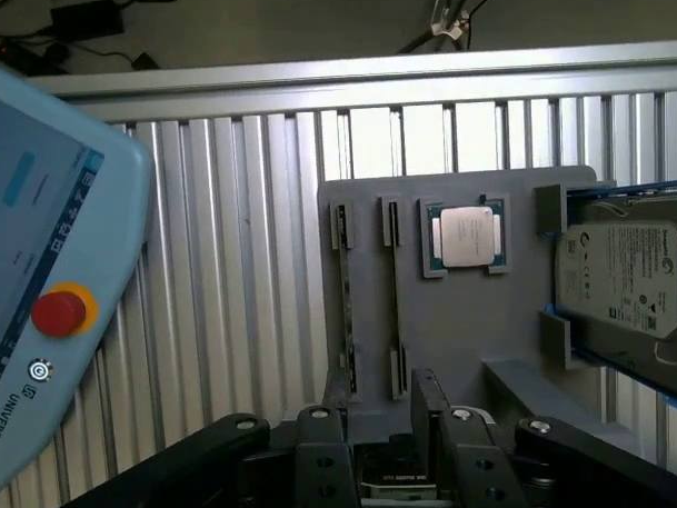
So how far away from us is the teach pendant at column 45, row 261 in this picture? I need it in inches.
12.0 inches from the camera.
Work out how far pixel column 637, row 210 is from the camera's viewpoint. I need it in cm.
Estimated at 23.0 centimeters.
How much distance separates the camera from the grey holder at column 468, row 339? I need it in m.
I'd estimate 0.330 meters.
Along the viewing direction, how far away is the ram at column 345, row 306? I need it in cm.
Close to 31.5 centimeters.
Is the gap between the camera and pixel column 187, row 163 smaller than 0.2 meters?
no
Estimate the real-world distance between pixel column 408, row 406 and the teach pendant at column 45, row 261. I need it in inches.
Straight line: 11.1 inches.
